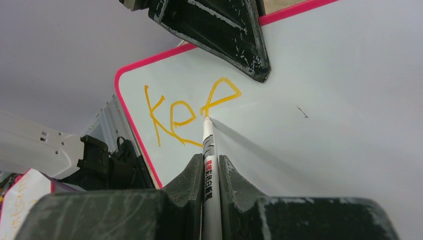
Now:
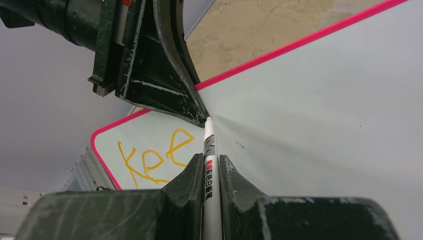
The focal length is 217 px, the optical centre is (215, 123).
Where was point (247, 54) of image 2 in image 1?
hidden
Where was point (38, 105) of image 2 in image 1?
[68, 41]
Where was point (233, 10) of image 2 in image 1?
out of view
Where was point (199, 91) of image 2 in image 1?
[264, 27]
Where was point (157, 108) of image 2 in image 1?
[202, 43]
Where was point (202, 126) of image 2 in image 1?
[257, 79]
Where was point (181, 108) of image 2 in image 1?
[234, 49]
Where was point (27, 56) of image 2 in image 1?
out of view
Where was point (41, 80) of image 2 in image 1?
[72, 14]
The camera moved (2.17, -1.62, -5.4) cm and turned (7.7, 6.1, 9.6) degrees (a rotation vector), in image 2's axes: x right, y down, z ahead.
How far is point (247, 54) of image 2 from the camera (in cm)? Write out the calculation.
In image 1: hidden, so can't triangulate
Depth by eye ≈ 51.7 cm
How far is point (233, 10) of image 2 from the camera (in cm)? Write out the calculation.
In image 1: out of view, so can't triangulate
Depth by eye ≈ 61.2 cm
